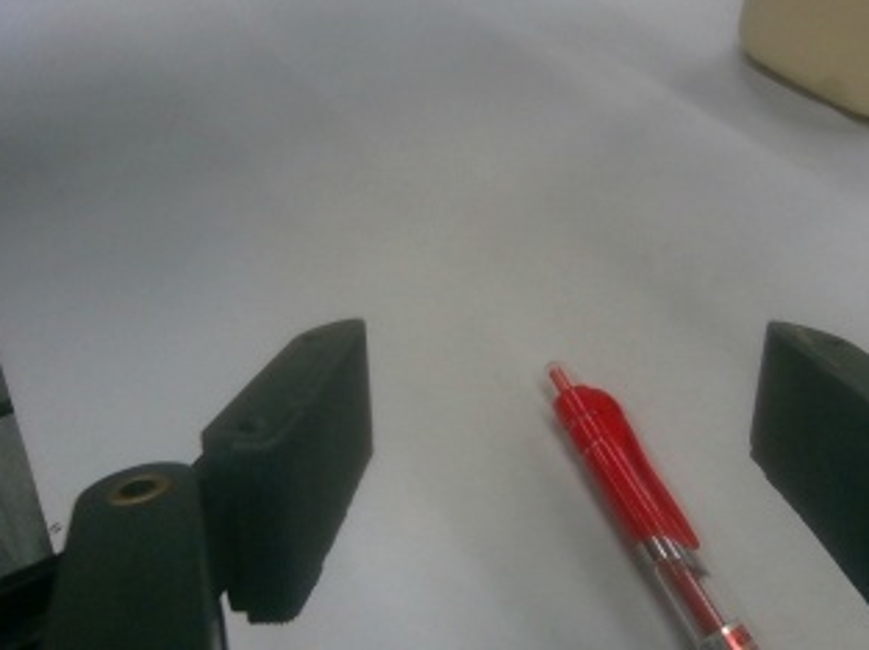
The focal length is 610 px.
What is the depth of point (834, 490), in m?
0.080
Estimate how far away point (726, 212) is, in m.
0.210
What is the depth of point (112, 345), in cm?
19.2
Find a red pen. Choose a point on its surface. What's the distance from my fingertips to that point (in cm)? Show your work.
Where the fingertips would meet: at (554, 352), depth ~ 11.2 cm
Red pen: at (653, 523), depth ~ 14.4 cm
Ahead = object depth - fingertip depth = 14.4 - 11.2 = 3.2 cm
Right of the fingertips ~ 2.6 cm
Down from the fingertips ~ 4.3 cm
Total distance = sqrt(ahead**2 + right**2 + down**2) = sqrt(3.2**2 + 2.6**2 + 4.3**2) = 6.0 cm
